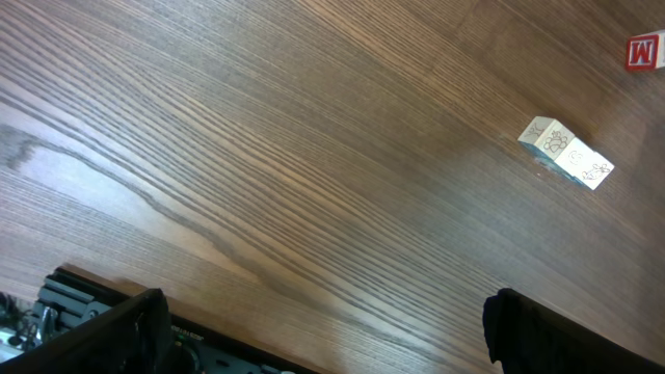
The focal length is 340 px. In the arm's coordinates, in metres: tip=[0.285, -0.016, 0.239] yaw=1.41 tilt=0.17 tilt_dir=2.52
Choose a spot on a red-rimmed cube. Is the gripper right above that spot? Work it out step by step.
Red-rimmed cube: at (645, 51)
Going straight down, the gripper lands at: (312, 147)
Error right in the image ≈ 0.312 m
Error up in the image ≈ 0.092 m
Image right, in the arm's axes = (cos(yaw), sin(yaw)) = (cos(1.41), sin(1.41)) = (0.160, 0.987)
Image up, in the arm's axes = (-sin(yaw), cos(yaw)) = (-0.987, 0.160)
Move = error right × image right + error up × image up = 0.312 × (0.160, 0.987) + 0.092 × (-0.987, 0.160) = (-0.041, 0.323) m
Goal = tip + move = (0.285, -0.016) + (-0.041, 0.323) = (0.244, 0.307) m
Length of the move = √((-0.041)² + 0.323²) = 0.326 m
Lined up (within 0.02 m)? 0.326 ≥ 0.02, so no
